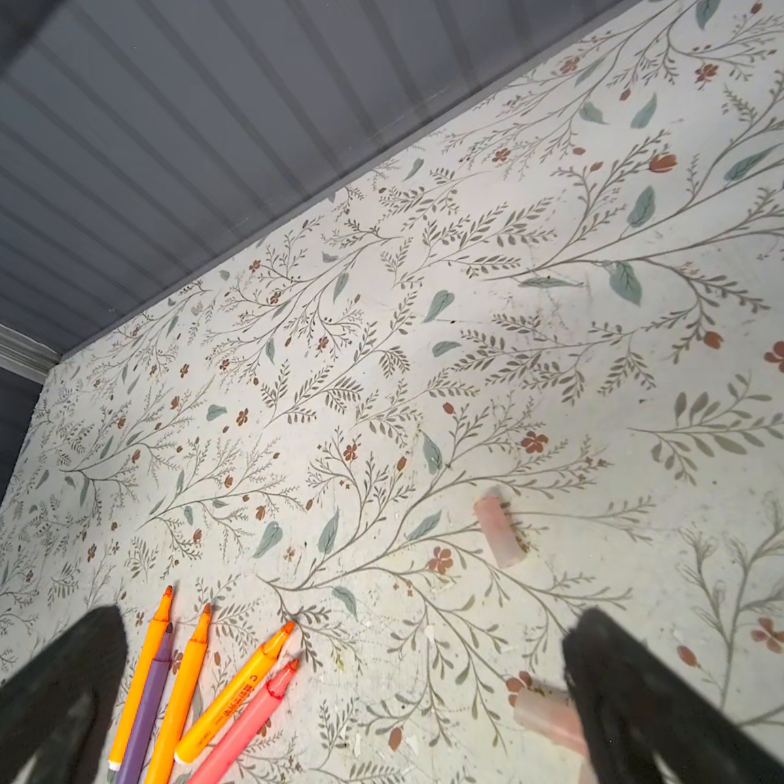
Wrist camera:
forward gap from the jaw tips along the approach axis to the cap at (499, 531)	0.136 m
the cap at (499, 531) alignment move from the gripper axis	right: 0.091 m, then down: 0.109 m
